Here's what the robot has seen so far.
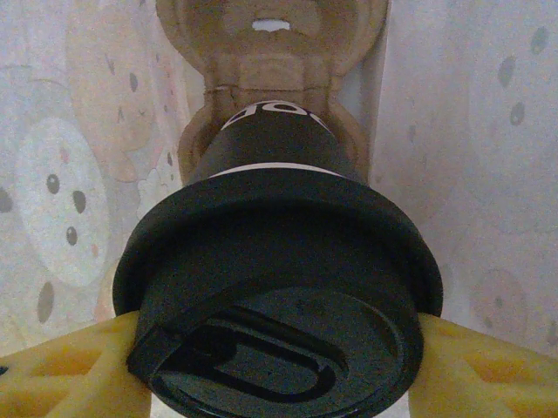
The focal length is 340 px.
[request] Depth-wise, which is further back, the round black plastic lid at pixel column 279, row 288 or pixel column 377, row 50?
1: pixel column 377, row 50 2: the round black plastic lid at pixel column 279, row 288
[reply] 1
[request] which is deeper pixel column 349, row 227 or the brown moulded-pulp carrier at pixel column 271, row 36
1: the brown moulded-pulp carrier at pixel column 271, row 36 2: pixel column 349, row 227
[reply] 1
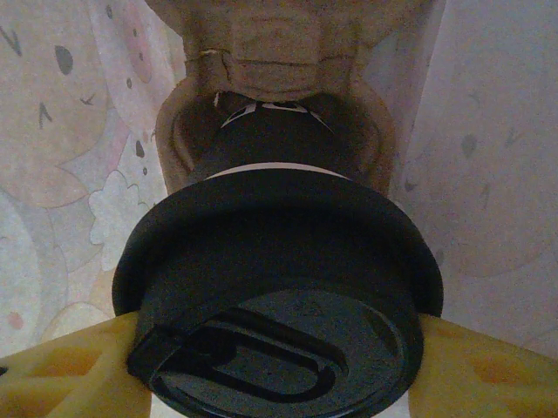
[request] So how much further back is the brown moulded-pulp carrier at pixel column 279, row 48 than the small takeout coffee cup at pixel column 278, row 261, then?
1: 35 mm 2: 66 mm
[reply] 2
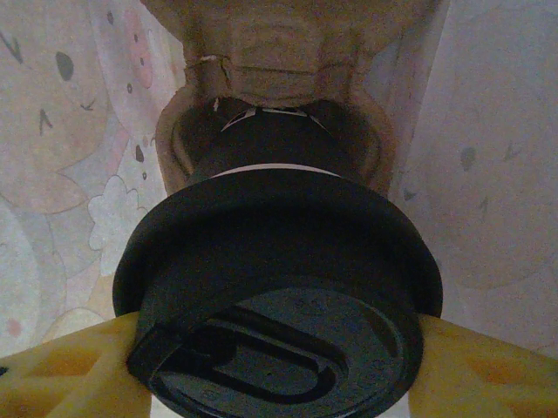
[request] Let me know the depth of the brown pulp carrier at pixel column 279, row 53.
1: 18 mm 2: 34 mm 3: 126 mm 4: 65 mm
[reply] 3
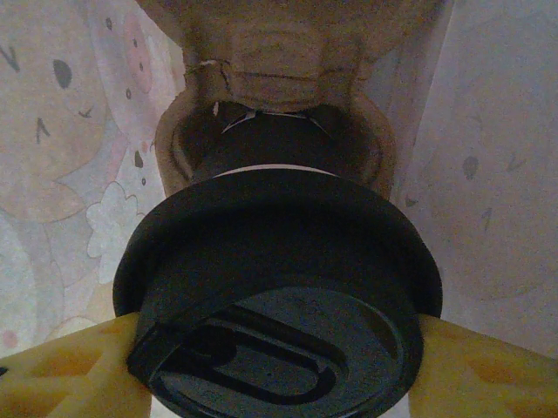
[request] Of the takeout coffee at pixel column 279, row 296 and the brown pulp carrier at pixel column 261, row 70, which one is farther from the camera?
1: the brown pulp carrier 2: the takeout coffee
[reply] 1
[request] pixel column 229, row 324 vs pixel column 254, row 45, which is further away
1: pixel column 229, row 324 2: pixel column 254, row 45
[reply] 2
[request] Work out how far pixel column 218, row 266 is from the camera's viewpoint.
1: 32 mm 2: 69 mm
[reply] 2
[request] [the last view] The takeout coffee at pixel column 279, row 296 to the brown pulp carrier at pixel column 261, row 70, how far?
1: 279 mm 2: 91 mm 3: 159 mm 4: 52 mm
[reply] 2
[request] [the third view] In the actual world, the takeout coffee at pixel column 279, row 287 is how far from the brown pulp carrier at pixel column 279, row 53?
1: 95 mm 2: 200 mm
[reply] 1
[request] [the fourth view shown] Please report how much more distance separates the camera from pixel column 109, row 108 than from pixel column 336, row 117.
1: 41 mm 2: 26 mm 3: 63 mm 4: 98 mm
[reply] 1
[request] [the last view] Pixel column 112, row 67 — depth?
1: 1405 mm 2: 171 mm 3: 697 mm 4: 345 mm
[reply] 2
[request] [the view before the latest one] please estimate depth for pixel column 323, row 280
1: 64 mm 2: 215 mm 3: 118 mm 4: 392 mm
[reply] 1
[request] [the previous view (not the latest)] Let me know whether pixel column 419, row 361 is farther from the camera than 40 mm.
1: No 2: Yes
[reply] 2
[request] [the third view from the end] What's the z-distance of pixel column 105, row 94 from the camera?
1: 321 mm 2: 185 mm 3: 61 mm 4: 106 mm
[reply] 2
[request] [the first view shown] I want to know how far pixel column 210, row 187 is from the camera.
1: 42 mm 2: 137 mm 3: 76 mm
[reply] 3
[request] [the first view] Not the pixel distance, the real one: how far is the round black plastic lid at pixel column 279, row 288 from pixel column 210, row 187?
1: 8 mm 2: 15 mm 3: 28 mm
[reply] 3
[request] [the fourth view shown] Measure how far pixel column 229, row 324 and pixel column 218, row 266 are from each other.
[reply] 13 mm.
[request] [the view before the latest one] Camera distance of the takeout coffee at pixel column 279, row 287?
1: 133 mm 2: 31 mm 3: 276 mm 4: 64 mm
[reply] 4
